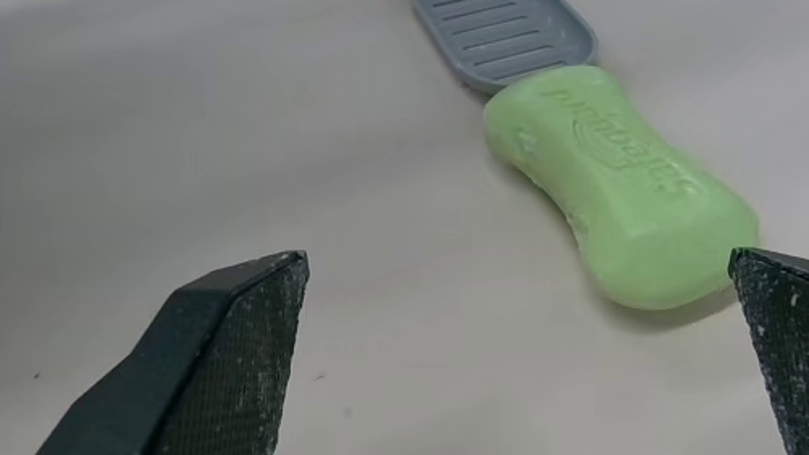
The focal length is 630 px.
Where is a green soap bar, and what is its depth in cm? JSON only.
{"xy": [658, 225], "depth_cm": 15.9}
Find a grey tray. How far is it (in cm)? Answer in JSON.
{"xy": [496, 21], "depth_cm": 26.0}
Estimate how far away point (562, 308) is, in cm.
17.0
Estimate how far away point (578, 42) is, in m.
0.247
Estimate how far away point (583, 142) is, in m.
0.178
